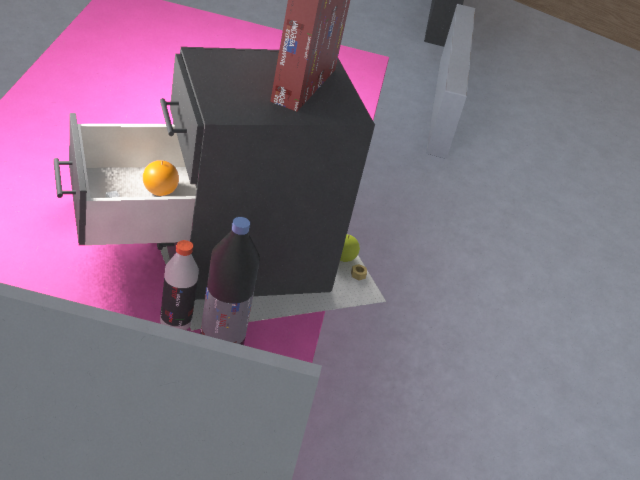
What depth would a depth sensor at the camera report for the bottle @ x=179, y=288? Roughly is fine.
Roughly 1.8 metres
Please determine how far apart the bottle @ x=179, y=288 and the spot at x=330, y=241 are. Roughly is fine.
Roughly 0.3 metres
Please compare the spot at x=330, y=241 and the spot at x=123, y=114 and say which is nearer to the camera.
The spot at x=330, y=241
Estimate the camera's range to the spot at x=600, y=122. Roughly is fine.
Roughly 4.2 metres
Compute the depth of the spot at x=272, y=2 in camera coordinates. Roughly is fine.
Roughly 4.6 metres
For this image, determine the depth of the spot at x=223, y=319. Roughly is fine.
Roughly 1.7 metres
So how much further back is the spot at x=341, y=320 than the spot at x=121, y=423, then? Roughly is fine.
Roughly 1.7 metres
